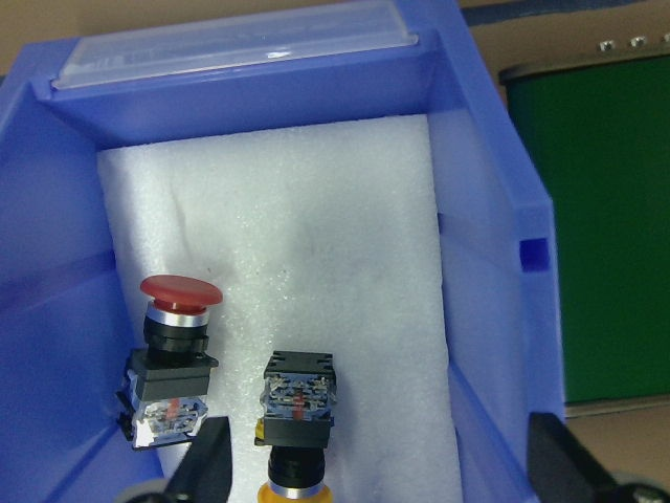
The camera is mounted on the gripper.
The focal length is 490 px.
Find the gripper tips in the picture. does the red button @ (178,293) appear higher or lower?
higher
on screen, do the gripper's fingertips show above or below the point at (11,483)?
above
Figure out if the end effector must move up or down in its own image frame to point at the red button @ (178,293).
up
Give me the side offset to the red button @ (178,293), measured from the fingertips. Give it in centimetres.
8.5 centimeters left
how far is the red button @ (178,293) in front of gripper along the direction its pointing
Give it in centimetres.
6.1 centimeters
